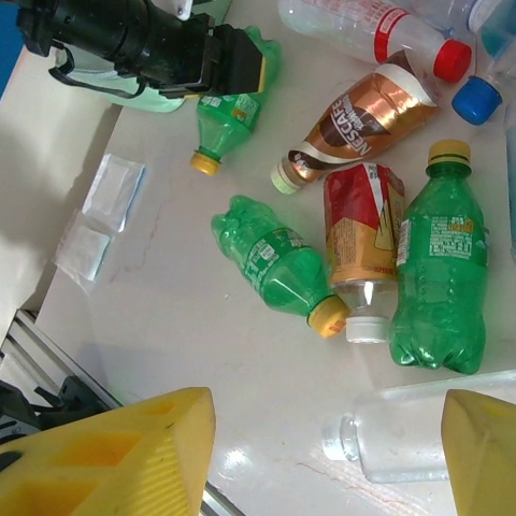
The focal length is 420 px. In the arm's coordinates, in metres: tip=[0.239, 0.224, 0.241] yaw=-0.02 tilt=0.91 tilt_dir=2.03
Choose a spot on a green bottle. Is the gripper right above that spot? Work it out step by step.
Green bottle: pixel (438, 325)
Where the gripper would land: (501, 398)
Gap right in the image ≈ -0.024 m
Gap up in the image ≈ 0.045 m
Image right, in the arm's axes = (cos(yaw), sin(yaw)) = (cos(-0.02), sin(-0.02)) = (1.000, -0.020)
Image up, in the arm's axes = (-sin(yaw), cos(yaw)) = (0.020, 1.000)
Move = gap right · image right + gap up · image up = -0.024 · (1.000, -0.020) + 0.045 · (0.020, 1.000) = (-0.023, 0.045) m
Goal = tip + move = (0.239, 0.224) + (-0.023, 0.045) = (0.216, 0.269) m
Length of the move = √((-0.023)² + 0.045²) = 0.051 m
Lined up (within 0.02 m)? 0.051 ≥ 0.02, so no
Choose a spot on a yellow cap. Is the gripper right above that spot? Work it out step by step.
Yellow cap: pixel (328, 317)
Where the gripper would land: (501, 398)
Gap right in the image ≈ -0.110 m
Gap up in the image ≈ 0.058 m
Image right, in the arm's axes = (cos(yaw), sin(yaw)) = (cos(-0.02), sin(-0.02)) = (1.000, -0.020)
Image up, in the arm's axes = (-sin(yaw), cos(yaw)) = (0.020, 1.000)
Move = gap right · image right + gap up · image up = -0.110 · (1.000, -0.020) + 0.058 · (0.020, 1.000) = (-0.109, 0.060) m
Goal = tip + move = (0.239, 0.224) + (-0.109, 0.060) = (0.130, 0.284) m
Length of the move = √((-0.109)² + 0.060²) = 0.124 m
Lined up (within 0.02 m)? 0.124 ≥ 0.02, so no
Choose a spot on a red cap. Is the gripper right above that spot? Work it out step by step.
Red cap: pixel (452, 61)
Where the gripper would land: (501, 398)
Gap right in the image ≈ -0.003 m
Gap up in the image ≈ 0.256 m
Image right, in the arm's axes = (cos(yaw), sin(yaw)) = (cos(-0.02), sin(-0.02)) = (1.000, -0.020)
Image up, in the arm's axes = (-sin(yaw), cos(yaw)) = (0.020, 1.000)
Move = gap right · image right + gap up · image up = -0.003 · (1.000, -0.020) + 0.256 · (0.020, 1.000) = (0.002, 0.256) m
Goal = tip + move = (0.239, 0.224) + (0.002, 0.256) = (0.241, 0.480) m
Length of the move = √(0.002² + 0.256²) = 0.256 m
Lined up (within 0.02 m)? 0.256 ≥ 0.02, so no
